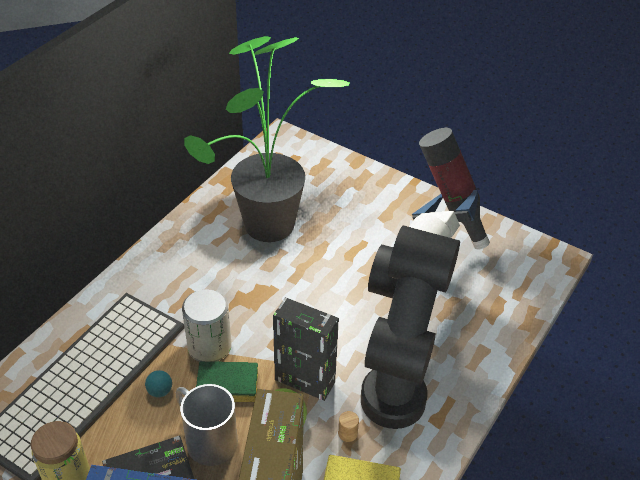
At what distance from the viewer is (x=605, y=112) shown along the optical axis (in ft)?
10.363

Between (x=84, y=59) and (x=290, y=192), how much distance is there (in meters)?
0.421

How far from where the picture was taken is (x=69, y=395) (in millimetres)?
1375

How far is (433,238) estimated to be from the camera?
49.39 inches

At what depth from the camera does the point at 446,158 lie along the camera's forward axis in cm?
146.7

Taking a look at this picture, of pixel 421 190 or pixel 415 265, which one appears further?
pixel 421 190

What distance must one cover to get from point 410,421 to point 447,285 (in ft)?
0.779

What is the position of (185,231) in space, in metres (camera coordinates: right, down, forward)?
(-0.257, -0.016, 1.657)

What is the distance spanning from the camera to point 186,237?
1646 mm

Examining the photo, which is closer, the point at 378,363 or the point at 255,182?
the point at 378,363

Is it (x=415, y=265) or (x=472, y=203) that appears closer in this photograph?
(x=415, y=265)

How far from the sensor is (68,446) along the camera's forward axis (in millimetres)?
1163

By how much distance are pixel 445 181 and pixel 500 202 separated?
4.503 ft

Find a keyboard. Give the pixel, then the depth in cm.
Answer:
(85,378), 139.8 cm

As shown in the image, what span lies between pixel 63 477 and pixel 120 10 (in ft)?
2.578

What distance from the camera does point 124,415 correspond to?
1.367m

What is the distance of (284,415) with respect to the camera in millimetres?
1130

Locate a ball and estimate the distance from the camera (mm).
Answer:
(158, 383), 1364 mm

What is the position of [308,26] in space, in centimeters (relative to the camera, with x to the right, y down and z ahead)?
(-4.7, -86.8, 352.0)
